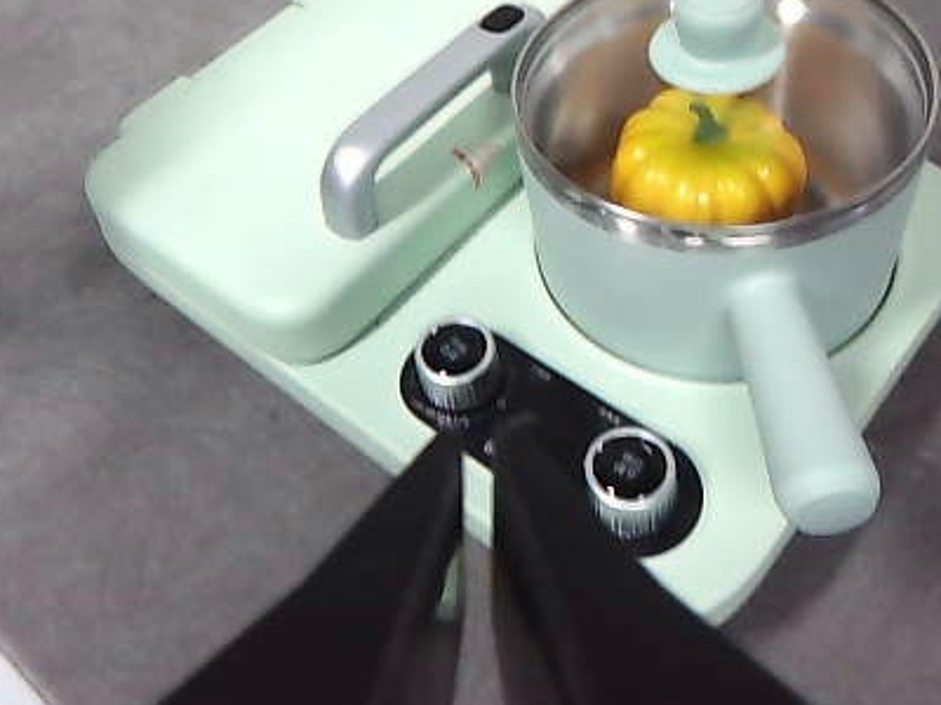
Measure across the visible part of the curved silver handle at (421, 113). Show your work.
Actual size ≈ 13.2 cm
Endpoints: (325, 215), (524, 6)
Size in the image = sqrt((524 - 325)^2 + (215 - 6)^2) = 289 px
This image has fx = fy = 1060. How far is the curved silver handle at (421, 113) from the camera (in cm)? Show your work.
Distance from the camera = focal length * actual size / size in the image = 1060 * 13.2 / 289 = 48.4 cm
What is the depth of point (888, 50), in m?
0.41
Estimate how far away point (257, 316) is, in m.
0.44
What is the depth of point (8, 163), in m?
0.65
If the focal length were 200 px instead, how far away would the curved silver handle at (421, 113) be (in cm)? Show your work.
Distance from the camera = focal length * actual size / size in the image = 200 * 13.2 / 289 = 9.1 cm
